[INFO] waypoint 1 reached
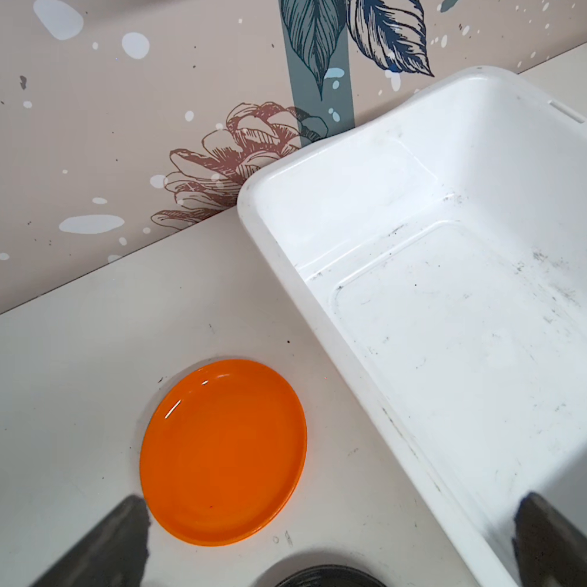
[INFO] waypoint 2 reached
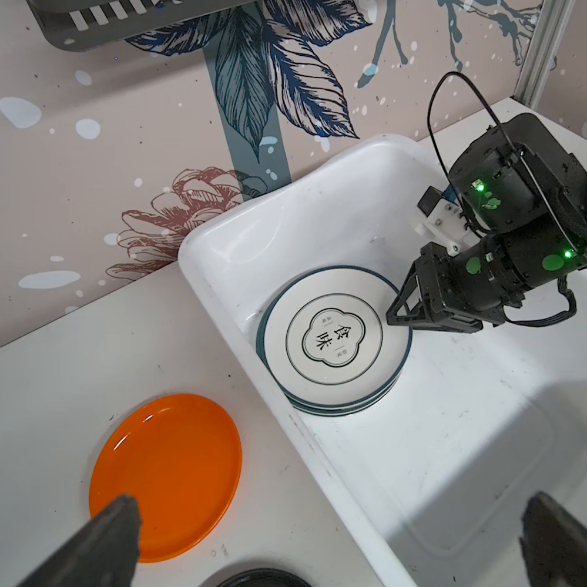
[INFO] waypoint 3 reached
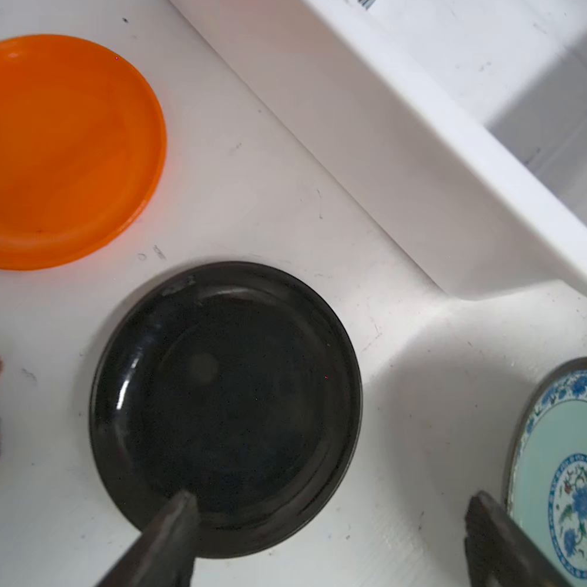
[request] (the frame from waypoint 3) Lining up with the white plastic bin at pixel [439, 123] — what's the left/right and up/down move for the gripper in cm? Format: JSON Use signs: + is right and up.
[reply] {"right_cm": 3.7, "up_cm": 7.3}
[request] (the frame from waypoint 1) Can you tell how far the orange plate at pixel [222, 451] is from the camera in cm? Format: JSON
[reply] {"estimate_cm": 36.8}
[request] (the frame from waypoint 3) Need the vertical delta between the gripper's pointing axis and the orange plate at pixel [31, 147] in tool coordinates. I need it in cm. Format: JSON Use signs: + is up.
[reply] {"up_cm": 4.7}
